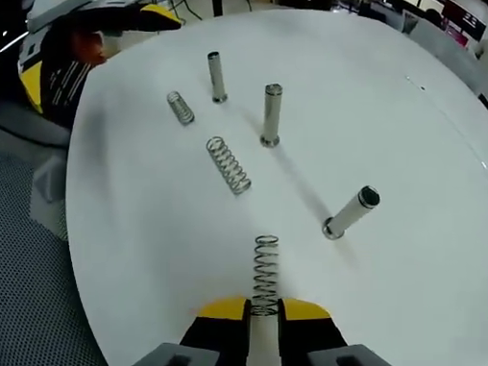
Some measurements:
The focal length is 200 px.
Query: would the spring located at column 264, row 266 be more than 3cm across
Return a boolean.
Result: False
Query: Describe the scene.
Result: A round-edged white table holds several small metal parts, including coiled springs and upright cylindrical pins. A gripper with black and yellow fingers reaches in from the bottom edge. Dark equipment with yellow parts is at the upper left, and a dark textured surface is at the lower left.
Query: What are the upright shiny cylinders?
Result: They are metal pins with wider bases.
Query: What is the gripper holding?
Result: It is holding a metal coil spring between its fingertips.
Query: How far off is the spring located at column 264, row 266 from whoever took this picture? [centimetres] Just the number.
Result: 13.2
